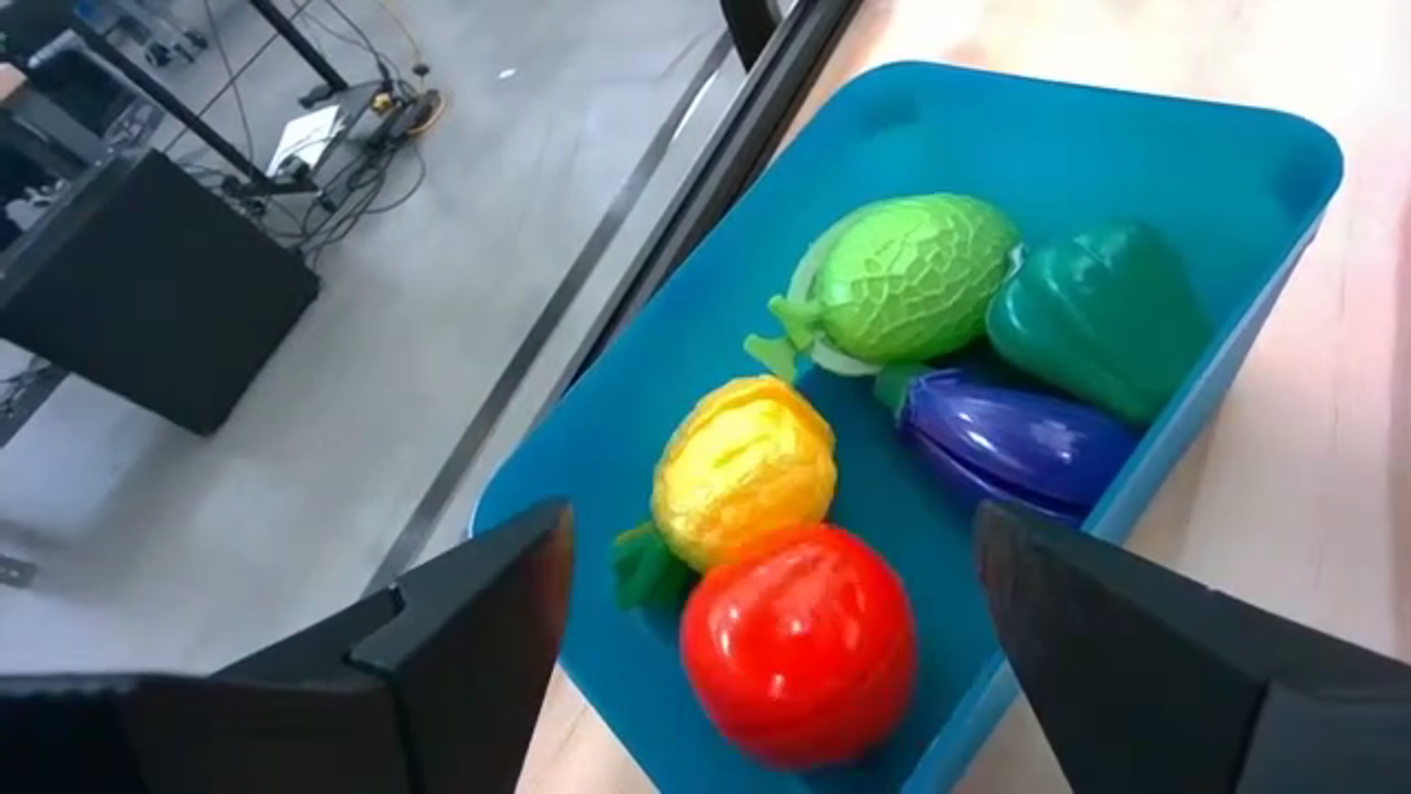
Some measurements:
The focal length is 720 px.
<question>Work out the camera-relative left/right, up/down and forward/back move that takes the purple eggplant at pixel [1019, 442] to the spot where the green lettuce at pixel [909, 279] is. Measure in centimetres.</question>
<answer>2.1 cm left / 4.4 cm up / 2.4 cm forward</answer>
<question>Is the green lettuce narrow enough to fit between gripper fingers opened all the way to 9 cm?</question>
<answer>yes</answer>
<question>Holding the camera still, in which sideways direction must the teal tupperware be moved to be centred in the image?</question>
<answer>left</answer>
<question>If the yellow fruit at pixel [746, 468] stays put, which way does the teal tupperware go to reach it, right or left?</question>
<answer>left</answer>
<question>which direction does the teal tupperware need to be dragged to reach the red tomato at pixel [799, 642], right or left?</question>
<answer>left</answer>
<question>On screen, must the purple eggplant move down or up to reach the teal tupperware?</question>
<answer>up</answer>
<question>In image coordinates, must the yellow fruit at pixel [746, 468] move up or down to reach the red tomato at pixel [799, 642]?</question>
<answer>down</answer>
